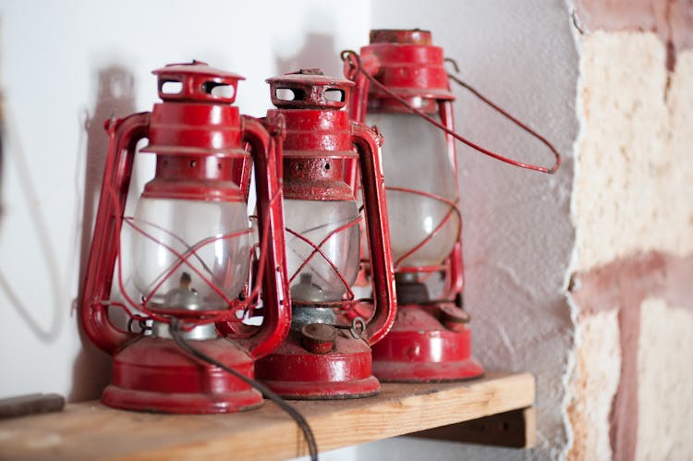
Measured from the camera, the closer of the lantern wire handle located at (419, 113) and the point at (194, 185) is the point at (194, 185).
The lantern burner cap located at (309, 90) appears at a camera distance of 116.6 centimetres.
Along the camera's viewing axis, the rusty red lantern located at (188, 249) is 107.4 centimetres out.
